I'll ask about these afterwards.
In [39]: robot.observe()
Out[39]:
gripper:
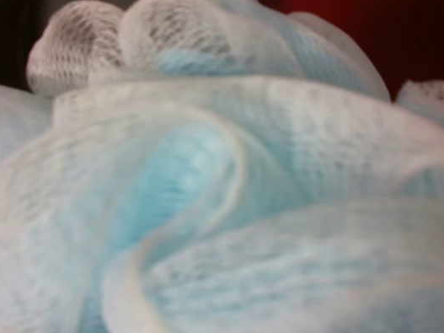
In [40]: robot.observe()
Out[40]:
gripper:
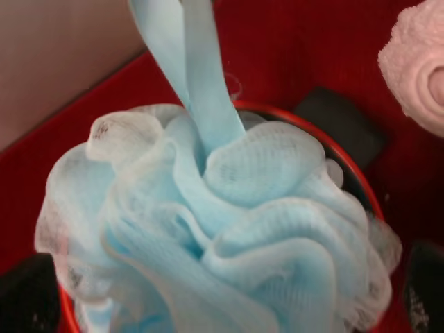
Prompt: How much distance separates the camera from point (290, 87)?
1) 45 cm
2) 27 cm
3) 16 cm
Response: 2) 27 cm

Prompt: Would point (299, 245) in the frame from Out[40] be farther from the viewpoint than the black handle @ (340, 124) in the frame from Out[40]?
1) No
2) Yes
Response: 1) No

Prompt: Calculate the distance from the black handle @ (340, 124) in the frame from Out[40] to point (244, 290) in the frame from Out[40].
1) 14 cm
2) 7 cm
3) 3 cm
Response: 1) 14 cm

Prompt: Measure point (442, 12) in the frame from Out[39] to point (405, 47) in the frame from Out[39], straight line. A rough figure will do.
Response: 3 cm

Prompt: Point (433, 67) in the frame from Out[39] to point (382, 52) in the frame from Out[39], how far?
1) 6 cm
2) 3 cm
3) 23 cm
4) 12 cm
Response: 2) 3 cm

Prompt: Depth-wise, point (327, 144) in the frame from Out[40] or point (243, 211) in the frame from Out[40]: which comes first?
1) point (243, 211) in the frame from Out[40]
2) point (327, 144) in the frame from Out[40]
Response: 1) point (243, 211) in the frame from Out[40]

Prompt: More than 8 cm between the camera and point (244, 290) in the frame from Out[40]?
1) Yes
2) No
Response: 1) Yes

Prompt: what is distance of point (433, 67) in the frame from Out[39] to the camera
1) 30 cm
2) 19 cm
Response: 1) 30 cm

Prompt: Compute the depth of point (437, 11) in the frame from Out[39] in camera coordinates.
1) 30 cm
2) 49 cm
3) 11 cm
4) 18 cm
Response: 1) 30 cm

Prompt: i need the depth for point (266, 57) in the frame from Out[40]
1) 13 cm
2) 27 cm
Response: 2) 27 cm

